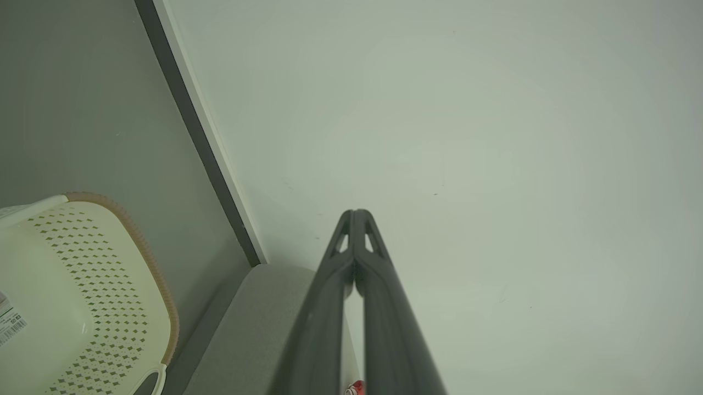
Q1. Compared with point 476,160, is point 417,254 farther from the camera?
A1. yes

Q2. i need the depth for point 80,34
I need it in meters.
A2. approx. 0.395 meters

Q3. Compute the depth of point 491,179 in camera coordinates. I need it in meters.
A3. approx. 0.651 meters

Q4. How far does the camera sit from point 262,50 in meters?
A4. approx. 0.529 meters

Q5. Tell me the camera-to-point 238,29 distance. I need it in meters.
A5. approx. 0.510 meters

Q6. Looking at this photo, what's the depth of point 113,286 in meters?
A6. approx. 0.388 meters

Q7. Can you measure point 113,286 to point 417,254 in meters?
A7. approx. 0.693 meters

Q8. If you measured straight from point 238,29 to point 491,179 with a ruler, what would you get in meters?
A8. approx. 0.651 meters

